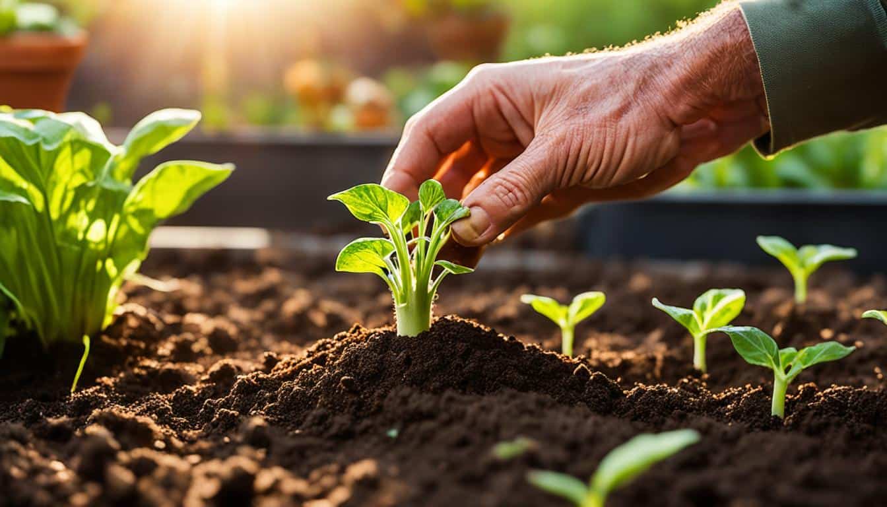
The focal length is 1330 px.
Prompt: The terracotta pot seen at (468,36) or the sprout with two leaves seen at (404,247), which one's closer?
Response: It looks like the sprout with two leaves is nearer.

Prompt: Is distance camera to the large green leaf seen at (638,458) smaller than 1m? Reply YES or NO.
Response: YES

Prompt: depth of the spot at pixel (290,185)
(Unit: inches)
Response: About 75.5in.

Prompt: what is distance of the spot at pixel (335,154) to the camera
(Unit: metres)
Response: Close to 1.914m.

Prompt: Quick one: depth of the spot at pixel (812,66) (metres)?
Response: It's about 0.912m away.

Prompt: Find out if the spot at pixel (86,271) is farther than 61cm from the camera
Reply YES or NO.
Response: YES

